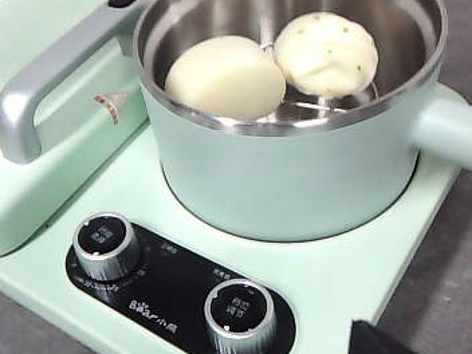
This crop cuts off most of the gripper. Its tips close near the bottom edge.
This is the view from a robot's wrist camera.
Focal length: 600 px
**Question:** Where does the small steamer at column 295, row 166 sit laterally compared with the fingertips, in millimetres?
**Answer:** 57 mm right

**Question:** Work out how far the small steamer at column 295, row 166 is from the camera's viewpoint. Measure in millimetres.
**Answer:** 279 mm

